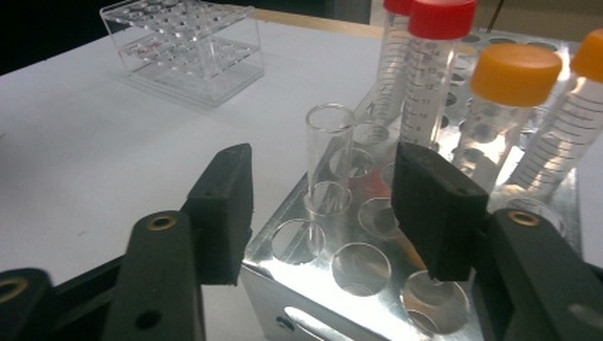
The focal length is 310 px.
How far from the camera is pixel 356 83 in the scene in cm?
33.4

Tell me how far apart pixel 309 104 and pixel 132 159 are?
168 millimetres

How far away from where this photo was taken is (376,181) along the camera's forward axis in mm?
129

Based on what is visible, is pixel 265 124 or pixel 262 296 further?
pixel 265 124

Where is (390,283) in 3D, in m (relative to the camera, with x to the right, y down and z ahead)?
(0.028, 0.036, 0.097)

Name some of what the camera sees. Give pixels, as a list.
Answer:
- uncapped clear tube [327,155]

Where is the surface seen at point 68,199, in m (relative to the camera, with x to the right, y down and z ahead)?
(-0.175, 0.022, 0.231)

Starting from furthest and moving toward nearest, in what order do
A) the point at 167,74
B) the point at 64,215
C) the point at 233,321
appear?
the point at 167,74, the point at 64,215, the point at 233,321

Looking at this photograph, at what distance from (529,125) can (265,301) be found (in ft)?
0.489

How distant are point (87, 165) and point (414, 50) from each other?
268 mm

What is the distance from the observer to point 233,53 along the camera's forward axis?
32.8 centimetres

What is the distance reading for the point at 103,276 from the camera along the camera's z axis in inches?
2.59

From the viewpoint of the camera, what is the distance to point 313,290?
9.7 centimetres

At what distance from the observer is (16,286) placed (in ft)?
0.177

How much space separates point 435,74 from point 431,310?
82 mm

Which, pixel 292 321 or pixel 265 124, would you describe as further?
pixel 265 124

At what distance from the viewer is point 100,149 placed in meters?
0.274

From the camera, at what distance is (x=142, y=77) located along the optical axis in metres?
0.372
